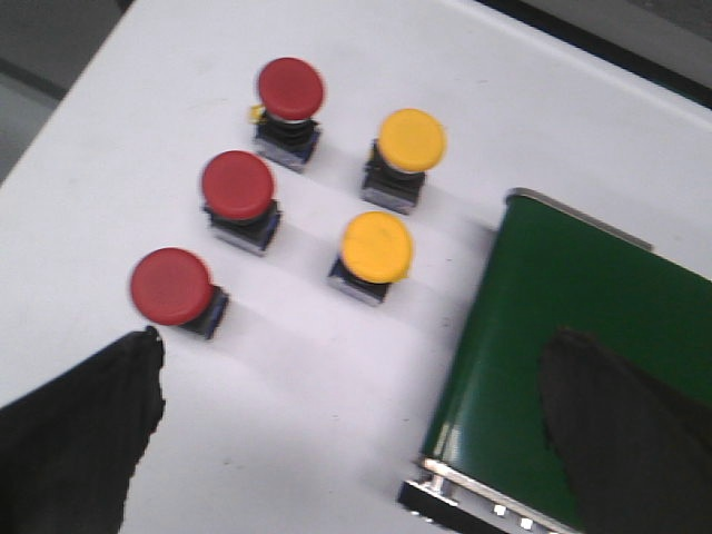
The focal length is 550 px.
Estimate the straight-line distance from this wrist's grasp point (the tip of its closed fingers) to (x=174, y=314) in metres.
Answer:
0.17

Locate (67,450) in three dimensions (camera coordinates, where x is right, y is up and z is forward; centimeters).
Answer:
(-4.0, -2.8, 7.6)

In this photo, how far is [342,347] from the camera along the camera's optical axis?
340 mm

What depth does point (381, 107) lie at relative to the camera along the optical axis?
1.299ft

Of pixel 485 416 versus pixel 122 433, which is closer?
pixel 122 433

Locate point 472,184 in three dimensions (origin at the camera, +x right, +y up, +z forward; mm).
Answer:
(81, 43, 387)

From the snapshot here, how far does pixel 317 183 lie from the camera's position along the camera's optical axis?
14.64 inches

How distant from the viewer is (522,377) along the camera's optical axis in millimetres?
277

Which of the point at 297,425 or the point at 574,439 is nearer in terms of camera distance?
the point at 574,439

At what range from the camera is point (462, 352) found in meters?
0.28

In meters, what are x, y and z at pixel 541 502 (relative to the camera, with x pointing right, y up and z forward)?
(0.086, -0.121, 0.260)

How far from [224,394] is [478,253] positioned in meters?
0.19

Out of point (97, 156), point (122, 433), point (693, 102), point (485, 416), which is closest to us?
point (122, 433)

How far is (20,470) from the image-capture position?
0.215ft

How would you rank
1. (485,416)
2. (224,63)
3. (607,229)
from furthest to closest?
(224,63), (607,229), (485,416)

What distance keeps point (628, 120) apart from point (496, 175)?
0.12 m

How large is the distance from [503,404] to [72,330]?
244mm

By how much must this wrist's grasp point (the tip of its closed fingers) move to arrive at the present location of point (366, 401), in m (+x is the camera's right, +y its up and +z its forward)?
(0.006, -0.062, 0.216)

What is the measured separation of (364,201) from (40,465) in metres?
0.31

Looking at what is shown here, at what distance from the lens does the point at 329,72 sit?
39.9 centimetres

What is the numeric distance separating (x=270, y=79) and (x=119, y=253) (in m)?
0.14

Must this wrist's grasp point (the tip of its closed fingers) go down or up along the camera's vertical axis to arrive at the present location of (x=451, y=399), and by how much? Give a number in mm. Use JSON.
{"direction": "down", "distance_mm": 44}

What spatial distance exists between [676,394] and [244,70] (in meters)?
0.36

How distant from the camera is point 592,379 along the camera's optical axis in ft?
0.32

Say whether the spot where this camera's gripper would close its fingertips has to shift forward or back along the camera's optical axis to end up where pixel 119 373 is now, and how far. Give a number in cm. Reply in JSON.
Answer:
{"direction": "back", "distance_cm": 2.5}

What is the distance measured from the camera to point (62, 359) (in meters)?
0.32
